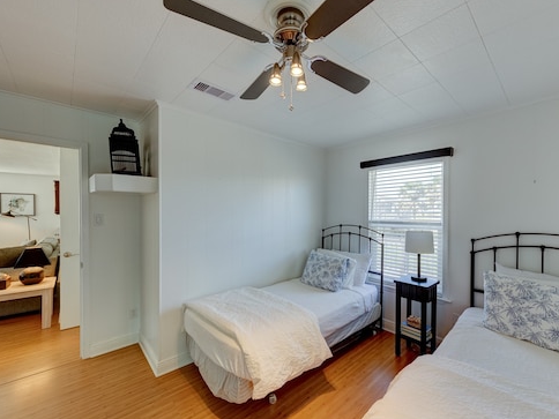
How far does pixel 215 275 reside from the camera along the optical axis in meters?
2.89

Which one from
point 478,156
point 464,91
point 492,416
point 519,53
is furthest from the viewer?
point 478,156

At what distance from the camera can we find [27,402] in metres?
2.26

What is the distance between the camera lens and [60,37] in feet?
5.68

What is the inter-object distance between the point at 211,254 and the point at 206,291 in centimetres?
38

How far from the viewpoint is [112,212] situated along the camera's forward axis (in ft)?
9.98

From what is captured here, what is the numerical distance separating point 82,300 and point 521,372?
3.71 metres

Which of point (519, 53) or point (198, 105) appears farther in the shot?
point (198, 105)

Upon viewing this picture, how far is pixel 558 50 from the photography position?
1.45 meters

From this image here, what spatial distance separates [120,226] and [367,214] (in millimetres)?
2935

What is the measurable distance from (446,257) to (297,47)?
2.55 meters

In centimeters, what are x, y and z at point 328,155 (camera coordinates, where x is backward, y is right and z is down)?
(-402, 80, -84)

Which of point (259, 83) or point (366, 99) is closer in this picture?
point (259, 83)

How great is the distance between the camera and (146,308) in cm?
296

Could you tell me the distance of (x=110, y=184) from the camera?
252 centimetres

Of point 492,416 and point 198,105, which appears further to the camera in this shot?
point 198,105

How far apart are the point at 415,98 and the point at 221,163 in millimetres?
2033

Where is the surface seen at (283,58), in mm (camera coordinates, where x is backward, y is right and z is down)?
(-1363, 36, -770)

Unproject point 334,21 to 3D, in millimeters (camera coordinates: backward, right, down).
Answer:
(-1092, 240, -784)

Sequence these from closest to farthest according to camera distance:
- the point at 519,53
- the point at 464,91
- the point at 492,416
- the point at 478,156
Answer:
the point at 492,416, the point at 519,53, the point at 464,91, the point at 478,156

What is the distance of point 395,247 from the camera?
3124 millimetres

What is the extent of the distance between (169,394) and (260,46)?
2715mm

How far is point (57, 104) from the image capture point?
278 cm
